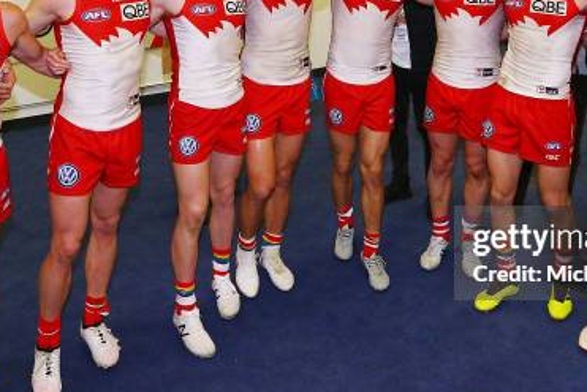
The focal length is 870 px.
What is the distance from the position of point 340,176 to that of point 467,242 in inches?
30.5

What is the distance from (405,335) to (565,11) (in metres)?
1.66

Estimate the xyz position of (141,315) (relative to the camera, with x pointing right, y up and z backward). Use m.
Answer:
(-0.74, -0.58, -4.37)

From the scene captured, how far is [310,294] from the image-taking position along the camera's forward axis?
14.9 ft

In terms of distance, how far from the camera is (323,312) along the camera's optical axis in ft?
14.3

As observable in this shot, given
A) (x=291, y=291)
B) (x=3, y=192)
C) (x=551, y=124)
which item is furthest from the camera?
(x=291, y=291)

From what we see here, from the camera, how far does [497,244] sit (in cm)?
436

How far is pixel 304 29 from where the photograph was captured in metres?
4.25

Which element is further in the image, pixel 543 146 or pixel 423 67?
pixel 423 67

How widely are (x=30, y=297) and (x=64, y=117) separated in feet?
4.59

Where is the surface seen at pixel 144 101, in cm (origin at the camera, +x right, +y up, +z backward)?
(-142, 91, -848)

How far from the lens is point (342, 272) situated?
4.80 metres

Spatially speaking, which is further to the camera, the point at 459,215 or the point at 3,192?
the point at 459,215

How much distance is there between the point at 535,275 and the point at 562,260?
0.29 metres

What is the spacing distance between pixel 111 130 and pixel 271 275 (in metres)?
1.44

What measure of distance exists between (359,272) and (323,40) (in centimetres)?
536

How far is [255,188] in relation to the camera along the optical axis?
4.29 metres

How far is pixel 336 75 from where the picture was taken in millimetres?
4403

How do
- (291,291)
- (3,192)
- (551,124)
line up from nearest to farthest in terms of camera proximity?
1. (3,192)
2. (551,124)
3. (291,291)

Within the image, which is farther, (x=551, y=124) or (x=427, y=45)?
(x=427, y=45)

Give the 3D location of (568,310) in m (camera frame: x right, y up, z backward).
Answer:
(1.35, -0.57, -4.23)

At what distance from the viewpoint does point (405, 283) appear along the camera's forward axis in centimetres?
464

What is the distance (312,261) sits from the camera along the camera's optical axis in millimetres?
4948
